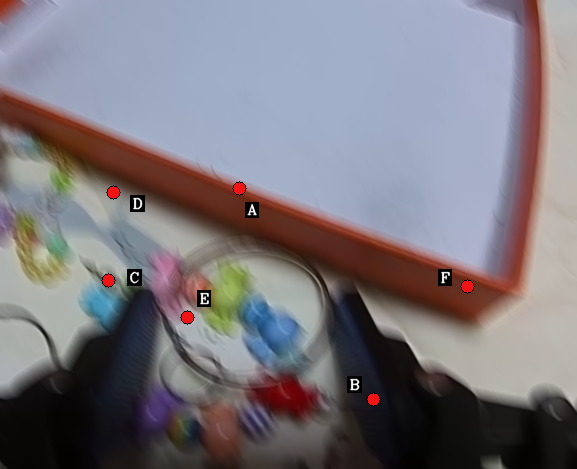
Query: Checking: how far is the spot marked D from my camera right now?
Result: approx. 6.2 inches
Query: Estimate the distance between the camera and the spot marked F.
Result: approx. 4.3 inches
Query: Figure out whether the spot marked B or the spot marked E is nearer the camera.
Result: the spot marked B
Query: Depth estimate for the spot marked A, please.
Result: approx. 4.7 inches
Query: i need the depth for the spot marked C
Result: approx. 5.4 inches
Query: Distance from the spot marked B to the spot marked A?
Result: approx. 2.7 inches
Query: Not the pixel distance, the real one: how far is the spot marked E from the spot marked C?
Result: approx. 1.2 inches
